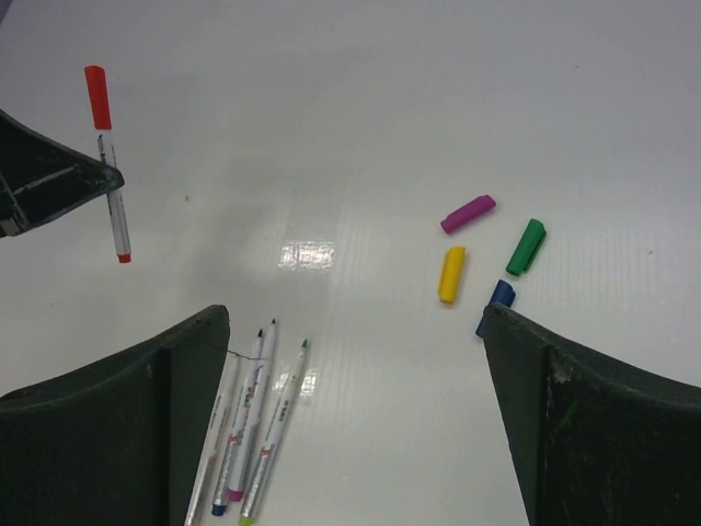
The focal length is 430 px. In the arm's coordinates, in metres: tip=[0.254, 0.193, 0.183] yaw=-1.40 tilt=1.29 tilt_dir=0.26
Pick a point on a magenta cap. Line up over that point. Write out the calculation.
Magenta cap: pixel (480, 205)
Going straight down, the gripper lands at: (429, 378)
Gap right in the image ≈ 0.047 m
Gap up in the image ≈ 0.122 m
Image right, in the arm's axes = (cos(yaw), sin(yaw)) = (cos(-1.40), sin(-1.40)) = (0.170, -0.985)
Image up, in the arm's axes = (-sin(yaw), cos(yaw)) = (0.985, 0.170)
Move = gap right × image right + gap up × image up = 0.047 × (0.170, -0.985) + 0.122 × (0.985, 0.170) = (0.128, -0.026) m
Goal = tip + move = (0.254, 0.193) + (0.128, -0.026) = (0.382, 0.167) m
Distance to move = √(0.128² + (-0.026)²) = 0.131 m
Lined up to begin with (within 0.02 m)? 0.131 ≥ 0.02, so no
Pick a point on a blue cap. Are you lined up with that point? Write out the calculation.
Blue cap: pixel (505, 295)
Going straight down, the gripper lands at: (429, 378)
Gap right in the image ≈ 0.057 m
Gap up in the image ≈ 0.052 m
Image right, in the arm's axes = (cos(yaw), sin(yaw)) = (cos(-1.40), sin(-1.40)) = (0.170, -0.985)
Image up, in the arm's axes = (-sin(yaw), cos(yaw)) = (0.985, 0.170)
Move = gap right × image right + gap up × image up = 0.057 × (0.170, -0.985) + 0.052 × (0.985, 0.170) = (0.061, -0.047) m
Goal = tip + move = (0.254, 0.193) + (0.061, -0.047) = (0.315, 0.146) m
Distance to move = √(0.061² + (-0.047)²) = 0.077 m
Lined up (within 0.02 m)? 0.077 ≥ 0.02, so no
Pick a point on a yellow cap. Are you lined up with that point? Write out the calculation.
Yellow cap: pixel (454, 262)
Going straight down, the gripper lands at: (429, 378)
Gap right in the image ≈ 0.025 m
Gap up in the image ≈ 0.079 m
Image right, in the arm's axes = (cos(yaw), sin(yaw)) = (cos(-1.40), sin(-1.40)) = (0.170, -0.985)
Image up, in the arm's axes = (-sin(yaw), cos(yaw)) = (0.985, 0.170)
Move = gap right × image right + gap up × image up = 0.025 × (0.170, -0.985) + 0.079 × (0.985, 0.170) = (0.082, -0.011) m
Goal = tip + move = (0.254, 0.193) + (0.082, -0.011) = (0.336, 0.182) m
Distance to move = √(0.082² + (-0.011)²) = 0.083 m
Lined up (within 0.02 m)? 0.083 ≥ 0.02, so no
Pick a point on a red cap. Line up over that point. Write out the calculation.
Red cap: pixel (95, 77)
Going straight down, the gripper lands at: (429, 378)
Gap right in the image ≈ -0.191 m
Gap up in the image ≈ 0.188 m
Image right, in the arm's axes = (cos(yaw), sin(yaw)) = (cos(-1.40), sin(-1.40)) = (0.170, -0.985)
Image up, in the arm's axes = (-sin(yaw), cos(yaw)) = (0.985, 0.170)
Move = gap right × image right + gap up × image up = -0.191 × (0.170, -0.985) + 0.188 × (0.985, 0.170) = (0.153, 0.220) m
Goal = tip + move = (0.254, 0.193) + (0.153, 0.220) = (0.407, 0.413) m
Distance to move = √(0.153² + 0.220²) = 0.268 m
Lined up to begin with (within 0.02 m)? 0.268 ≥ 0.02, so no
